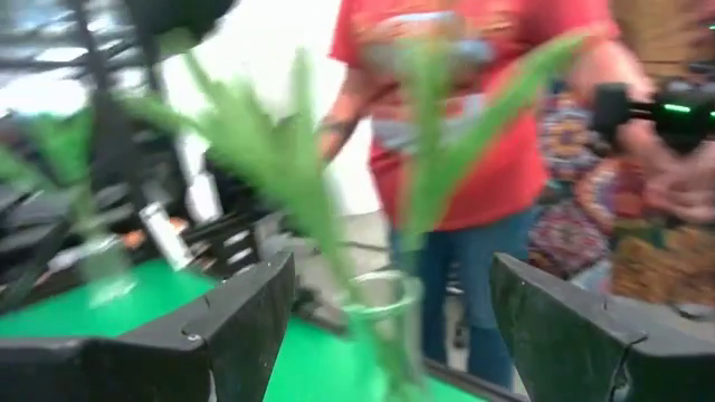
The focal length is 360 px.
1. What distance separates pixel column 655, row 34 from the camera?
Approximately 1.302 m.
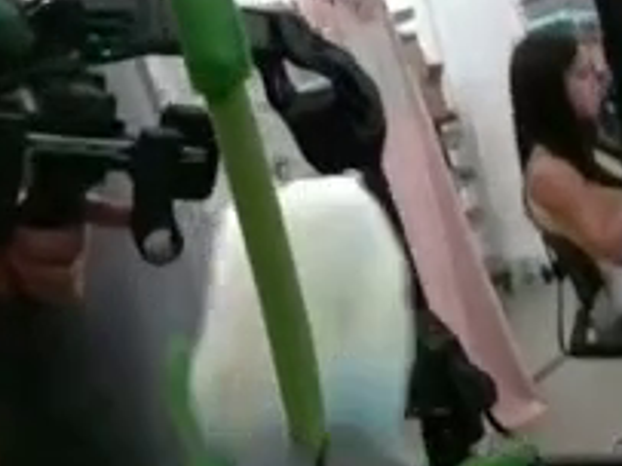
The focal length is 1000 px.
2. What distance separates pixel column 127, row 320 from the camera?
Approximately 2.981 m.
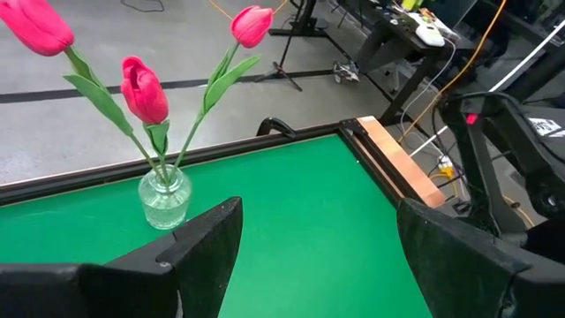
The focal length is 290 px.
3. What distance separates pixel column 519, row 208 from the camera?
Approximately 2.116 m.
